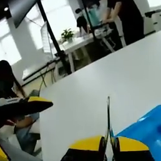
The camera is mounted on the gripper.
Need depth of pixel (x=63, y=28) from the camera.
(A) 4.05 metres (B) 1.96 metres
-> A
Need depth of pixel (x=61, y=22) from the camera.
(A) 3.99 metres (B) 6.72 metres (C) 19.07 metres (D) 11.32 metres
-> A
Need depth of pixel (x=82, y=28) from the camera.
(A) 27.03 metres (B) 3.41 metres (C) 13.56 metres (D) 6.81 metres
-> B
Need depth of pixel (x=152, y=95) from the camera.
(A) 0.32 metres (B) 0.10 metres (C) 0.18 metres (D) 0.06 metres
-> A
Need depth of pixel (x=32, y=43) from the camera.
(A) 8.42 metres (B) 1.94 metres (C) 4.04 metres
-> C
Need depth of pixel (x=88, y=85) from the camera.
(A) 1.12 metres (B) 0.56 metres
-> B
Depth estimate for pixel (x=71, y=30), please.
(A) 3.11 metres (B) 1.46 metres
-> A
